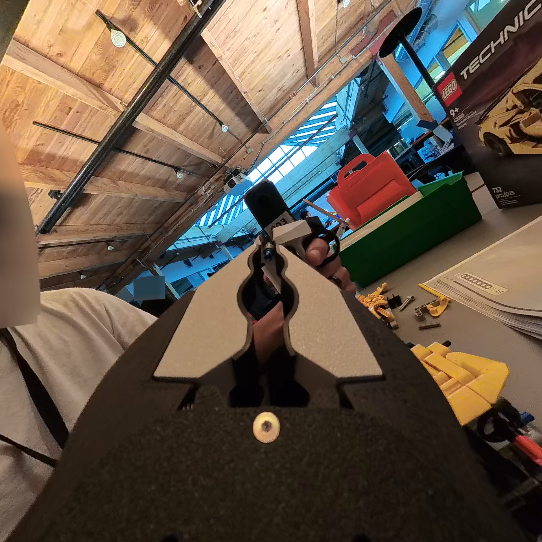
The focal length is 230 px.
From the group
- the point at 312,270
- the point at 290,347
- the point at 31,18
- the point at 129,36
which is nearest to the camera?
the point at 290,347

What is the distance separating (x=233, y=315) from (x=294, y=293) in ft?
0.090

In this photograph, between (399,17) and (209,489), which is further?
(399,17)

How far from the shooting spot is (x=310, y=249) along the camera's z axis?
219 millimetres

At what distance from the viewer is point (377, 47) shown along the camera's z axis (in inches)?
159.10

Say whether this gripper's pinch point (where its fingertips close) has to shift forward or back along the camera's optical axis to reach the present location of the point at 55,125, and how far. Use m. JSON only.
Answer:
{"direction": "forward", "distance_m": 2.308}

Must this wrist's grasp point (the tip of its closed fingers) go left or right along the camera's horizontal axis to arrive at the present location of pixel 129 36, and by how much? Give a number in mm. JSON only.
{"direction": "left", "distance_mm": 1356}

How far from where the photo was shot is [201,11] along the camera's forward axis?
1.976 meters

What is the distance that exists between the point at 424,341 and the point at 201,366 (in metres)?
0.281

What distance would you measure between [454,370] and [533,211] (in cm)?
40.9

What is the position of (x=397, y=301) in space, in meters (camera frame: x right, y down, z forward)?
(0.204, 0.049, 0.368)

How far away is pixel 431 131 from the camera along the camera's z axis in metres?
2.943

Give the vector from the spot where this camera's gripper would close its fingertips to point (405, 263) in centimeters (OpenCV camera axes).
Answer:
(29.4, -0.1, 34.4)

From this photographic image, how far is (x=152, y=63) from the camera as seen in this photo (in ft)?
7.934

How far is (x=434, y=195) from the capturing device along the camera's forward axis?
44.1cm

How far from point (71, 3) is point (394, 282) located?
307.2cm

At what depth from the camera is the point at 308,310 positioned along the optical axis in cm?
8.6

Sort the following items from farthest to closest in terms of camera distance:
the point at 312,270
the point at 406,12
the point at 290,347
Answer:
the point at 406,12
the point at 312,270
the point at 290,347

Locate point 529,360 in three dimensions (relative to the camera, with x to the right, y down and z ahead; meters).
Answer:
(0.199, 0.069, 0.175)

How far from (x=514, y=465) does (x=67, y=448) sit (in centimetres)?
17.3

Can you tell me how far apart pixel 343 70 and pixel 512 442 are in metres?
5.829

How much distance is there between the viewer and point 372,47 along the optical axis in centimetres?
405.5

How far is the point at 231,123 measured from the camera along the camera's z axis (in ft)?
13.884

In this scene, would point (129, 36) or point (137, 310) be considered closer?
point (137, 310)

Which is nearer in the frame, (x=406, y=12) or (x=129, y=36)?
(x=129, y=36)

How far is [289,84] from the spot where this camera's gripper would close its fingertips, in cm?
536.6

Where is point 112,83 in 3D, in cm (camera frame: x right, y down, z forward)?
(-171.4, -203.2, 246.3)
